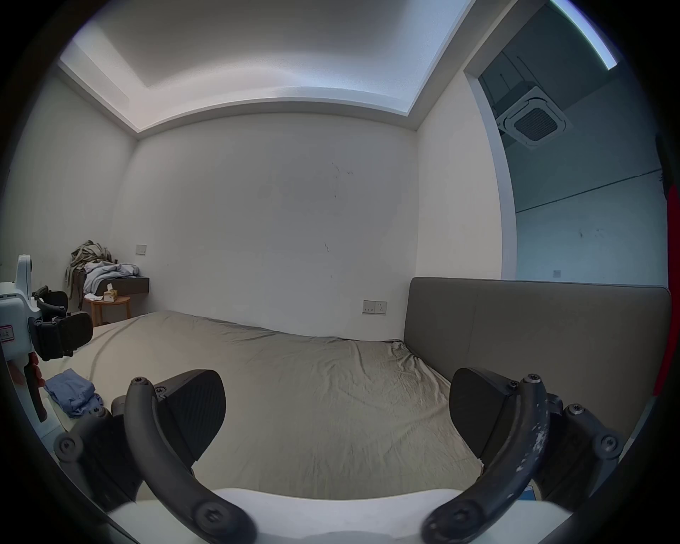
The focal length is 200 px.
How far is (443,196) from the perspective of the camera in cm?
108.7

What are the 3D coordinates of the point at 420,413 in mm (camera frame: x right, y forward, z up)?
(286, 566, -503)

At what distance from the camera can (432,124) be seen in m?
1.167

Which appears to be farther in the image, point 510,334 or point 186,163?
point 186,163

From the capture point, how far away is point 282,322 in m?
1.377

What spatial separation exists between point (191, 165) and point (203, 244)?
787 millimetres

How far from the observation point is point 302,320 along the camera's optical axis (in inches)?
54.63

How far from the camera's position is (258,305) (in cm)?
136.5

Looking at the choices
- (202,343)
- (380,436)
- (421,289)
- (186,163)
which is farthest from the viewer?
(186,163)

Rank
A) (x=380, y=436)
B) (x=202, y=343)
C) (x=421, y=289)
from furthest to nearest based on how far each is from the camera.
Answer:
1. (x=421, y=289)
2. (x=202, y=343)
3. (x=380, y=436)

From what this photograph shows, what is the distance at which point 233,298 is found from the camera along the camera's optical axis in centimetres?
134.9

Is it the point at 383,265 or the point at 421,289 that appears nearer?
the point at 421,289

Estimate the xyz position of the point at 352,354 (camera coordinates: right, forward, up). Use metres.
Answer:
(0.071, 1.130, -0.486)

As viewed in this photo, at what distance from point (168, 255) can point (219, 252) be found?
55.7 centimetres

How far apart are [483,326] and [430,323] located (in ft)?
1.414

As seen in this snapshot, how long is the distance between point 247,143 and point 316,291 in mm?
1379

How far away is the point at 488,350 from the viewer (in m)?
0.564

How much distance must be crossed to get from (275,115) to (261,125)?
6.23 inches

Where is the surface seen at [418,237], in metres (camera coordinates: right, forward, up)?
(0.593, 1.446, 0.271)

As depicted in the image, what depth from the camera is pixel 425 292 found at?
45.09 inches

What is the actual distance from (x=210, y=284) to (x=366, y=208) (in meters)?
1.323

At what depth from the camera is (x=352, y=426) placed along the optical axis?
1.659 feet

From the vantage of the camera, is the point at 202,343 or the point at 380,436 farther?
the point at 202,343
